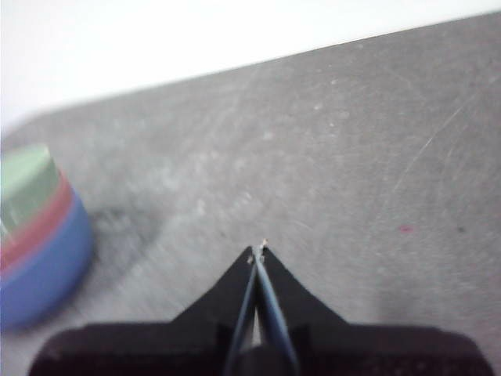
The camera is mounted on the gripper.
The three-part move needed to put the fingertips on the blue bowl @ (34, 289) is eighteen centimetres to the left, eleven centimetres down and twelve centimetres forward.
